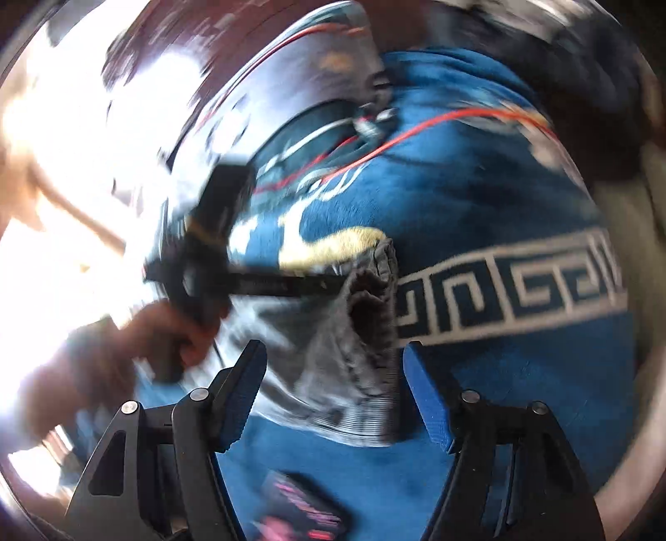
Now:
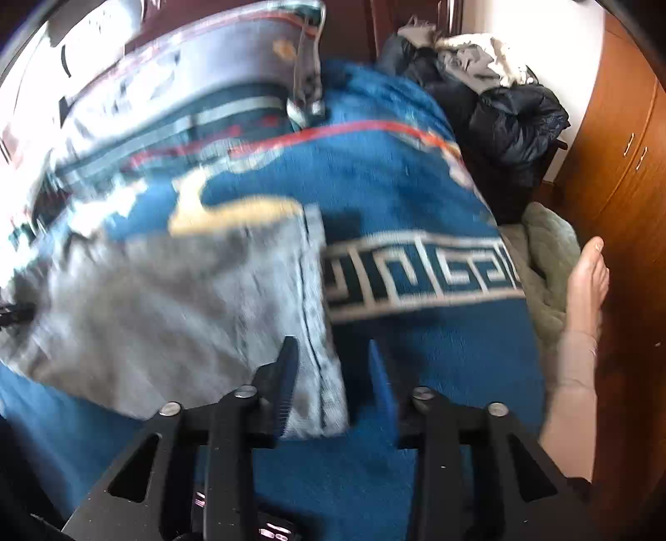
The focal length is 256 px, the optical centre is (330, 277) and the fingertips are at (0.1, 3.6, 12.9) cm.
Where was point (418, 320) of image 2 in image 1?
[483, 349]
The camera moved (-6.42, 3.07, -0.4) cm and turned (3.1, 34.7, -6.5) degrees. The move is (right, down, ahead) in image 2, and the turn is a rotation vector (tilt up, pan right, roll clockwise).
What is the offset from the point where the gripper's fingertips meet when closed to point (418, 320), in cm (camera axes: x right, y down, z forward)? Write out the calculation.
Match in image 1: (483, 349)
Lens distortion: too large to triangulate
Depth by eye: about 16.4 cm
Right of the camera: about 6.0 cm
Down from the camera: about 2.9 cm
From the fingertips = (right, down, depth) - fingertips = (6.0, 2.9, 16.4) - (0.1, 3.6, 12.9) = (5.9, -0.7, 3.5) cm
Would closing now pinch that exact spot? no
